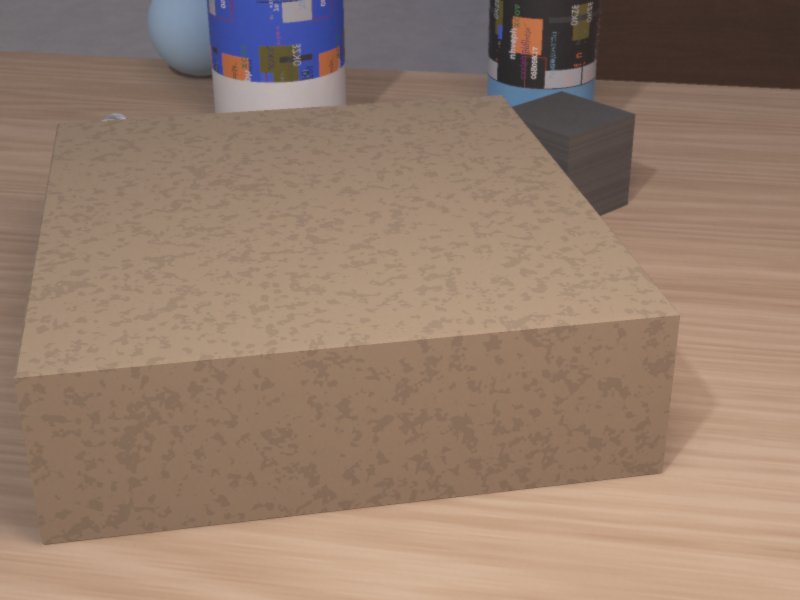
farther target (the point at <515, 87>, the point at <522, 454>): point at <515, 87>
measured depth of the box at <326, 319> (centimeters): 39
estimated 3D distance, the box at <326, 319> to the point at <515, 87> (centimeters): 32
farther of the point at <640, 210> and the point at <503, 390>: point at <640, 210>
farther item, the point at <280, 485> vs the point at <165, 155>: point at <165, 155>
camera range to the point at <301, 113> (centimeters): 57
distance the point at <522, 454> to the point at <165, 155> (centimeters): 21
